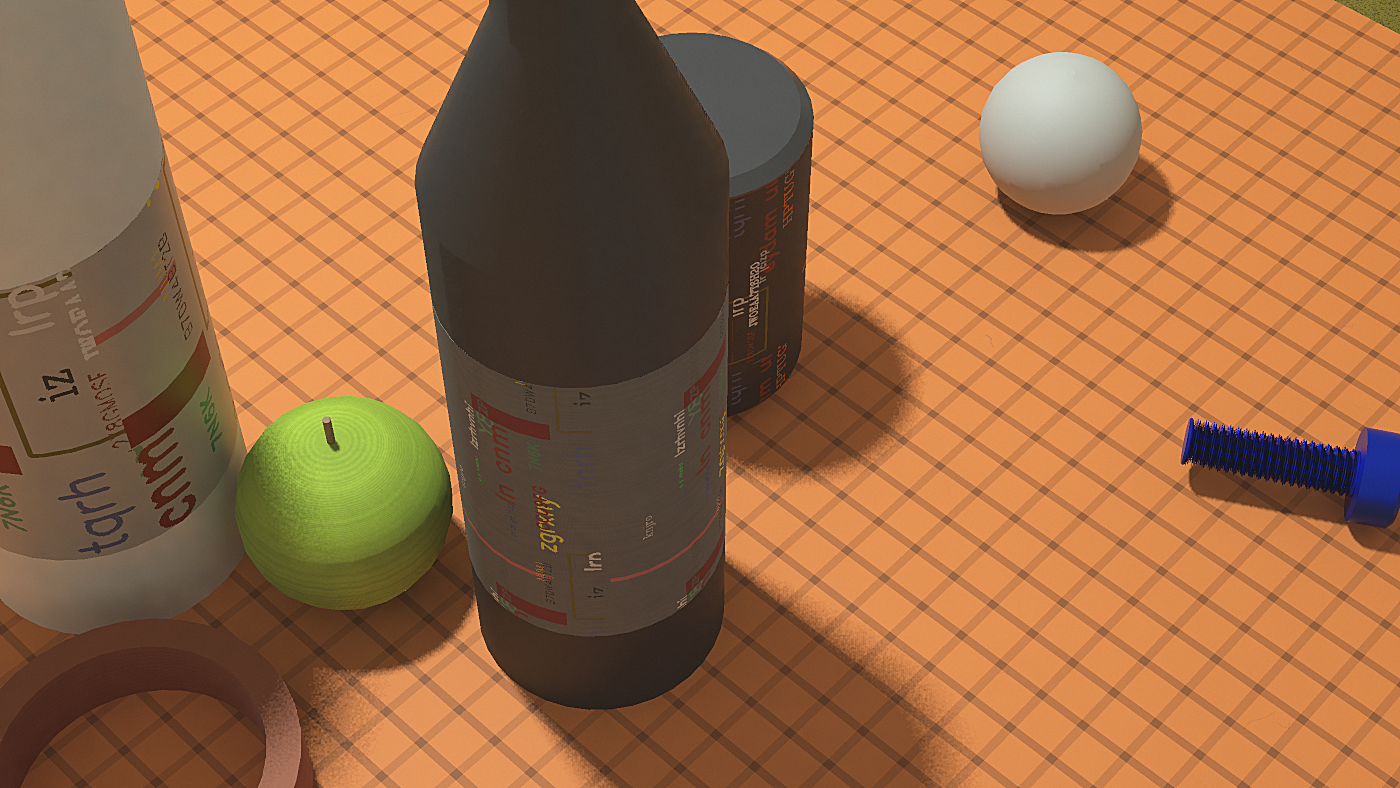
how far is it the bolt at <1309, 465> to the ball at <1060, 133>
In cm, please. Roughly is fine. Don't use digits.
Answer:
Fourteen centimetres
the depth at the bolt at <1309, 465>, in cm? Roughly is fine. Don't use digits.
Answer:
Sixty-six centimetres
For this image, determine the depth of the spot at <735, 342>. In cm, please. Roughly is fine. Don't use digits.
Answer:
Sixty-seven centimetres
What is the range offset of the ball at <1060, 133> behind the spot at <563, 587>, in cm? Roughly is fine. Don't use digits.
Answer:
Fourteen centimetres
